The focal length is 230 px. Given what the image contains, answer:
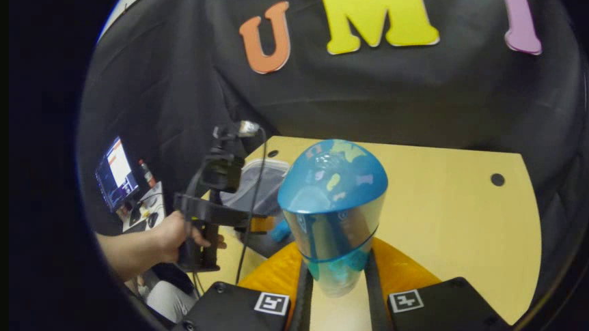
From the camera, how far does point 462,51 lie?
43.2 centimetres

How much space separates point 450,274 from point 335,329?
0.866 ft

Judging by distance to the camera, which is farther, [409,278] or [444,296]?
[409,278]

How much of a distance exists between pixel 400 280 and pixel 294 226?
0.194ft

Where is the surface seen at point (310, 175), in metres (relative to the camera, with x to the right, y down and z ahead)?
(0.006, 0.004, 0.077)

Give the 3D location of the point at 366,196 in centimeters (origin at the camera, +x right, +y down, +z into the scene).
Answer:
(2.4, 1.2, 7.2)

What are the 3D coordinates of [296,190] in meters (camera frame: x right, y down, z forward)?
(0.001, 0.009, 0.077)

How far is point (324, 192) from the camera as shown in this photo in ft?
0.237

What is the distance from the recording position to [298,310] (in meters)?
0.075

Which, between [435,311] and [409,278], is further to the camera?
[409,278]

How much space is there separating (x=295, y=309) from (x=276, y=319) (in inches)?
0.58

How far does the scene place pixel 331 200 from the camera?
70 millimetres

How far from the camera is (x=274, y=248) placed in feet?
1.763

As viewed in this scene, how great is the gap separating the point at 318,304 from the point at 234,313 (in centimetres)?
41.5

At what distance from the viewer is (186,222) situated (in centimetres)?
29.6

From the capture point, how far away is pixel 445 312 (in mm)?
51

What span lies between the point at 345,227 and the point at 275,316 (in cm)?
4.9

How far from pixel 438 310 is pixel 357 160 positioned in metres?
0.075

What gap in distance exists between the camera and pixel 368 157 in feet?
0.266

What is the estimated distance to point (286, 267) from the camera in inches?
4.28
